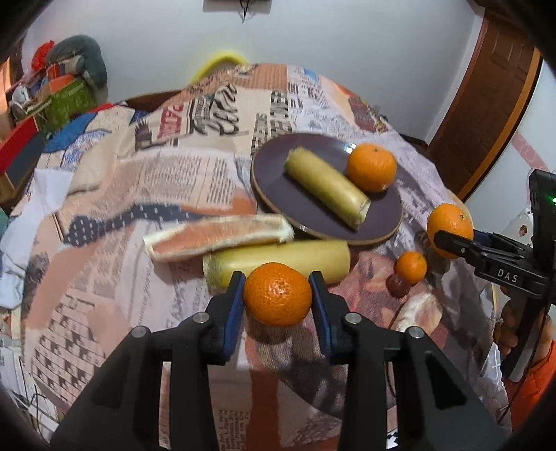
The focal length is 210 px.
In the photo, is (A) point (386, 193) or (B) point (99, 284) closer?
(B) point (99, 284)

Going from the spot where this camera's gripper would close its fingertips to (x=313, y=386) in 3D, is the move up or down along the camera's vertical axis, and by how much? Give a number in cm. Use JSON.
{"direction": "down", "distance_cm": 7.7}

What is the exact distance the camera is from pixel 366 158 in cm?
23.3

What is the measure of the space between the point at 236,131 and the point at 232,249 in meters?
0.247

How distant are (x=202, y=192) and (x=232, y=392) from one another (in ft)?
0.606

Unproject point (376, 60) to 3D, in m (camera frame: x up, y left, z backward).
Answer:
(1.268, -0.755, -1.160)

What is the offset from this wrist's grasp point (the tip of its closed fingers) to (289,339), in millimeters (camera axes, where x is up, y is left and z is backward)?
(-47, -8, -5)

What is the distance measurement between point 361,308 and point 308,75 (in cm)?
68.2

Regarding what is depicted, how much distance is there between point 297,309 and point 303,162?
174mm

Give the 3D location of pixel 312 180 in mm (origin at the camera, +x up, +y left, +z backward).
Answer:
(47, -36, -223)

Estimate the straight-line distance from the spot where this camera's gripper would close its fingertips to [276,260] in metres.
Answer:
0.020

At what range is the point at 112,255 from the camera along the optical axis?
0.143 m

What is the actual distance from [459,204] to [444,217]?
0.298m

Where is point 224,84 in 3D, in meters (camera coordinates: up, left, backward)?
(0.339, 0.132, -0.429)

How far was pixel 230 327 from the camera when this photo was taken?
2.97 inches

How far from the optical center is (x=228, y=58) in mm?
1036

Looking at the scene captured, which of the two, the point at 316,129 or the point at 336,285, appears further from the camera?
the point at 316,129

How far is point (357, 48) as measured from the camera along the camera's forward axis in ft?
3.559

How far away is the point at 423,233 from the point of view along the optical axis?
233 millimetres

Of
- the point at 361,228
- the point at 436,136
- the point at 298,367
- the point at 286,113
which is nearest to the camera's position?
the point at 298,367

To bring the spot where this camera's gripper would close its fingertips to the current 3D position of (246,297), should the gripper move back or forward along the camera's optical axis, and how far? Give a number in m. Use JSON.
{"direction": "back", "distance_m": 0.028}

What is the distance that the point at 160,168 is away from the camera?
215 mm

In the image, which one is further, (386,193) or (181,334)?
(386,193)

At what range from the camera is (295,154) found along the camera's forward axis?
23.7 cm

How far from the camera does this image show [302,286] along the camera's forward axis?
0.334 ft

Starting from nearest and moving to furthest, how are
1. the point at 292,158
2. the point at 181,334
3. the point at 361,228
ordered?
1. the point at 181,334
2. the point at 361,228
3. the point at 292,158

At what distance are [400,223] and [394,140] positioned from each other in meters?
0.314
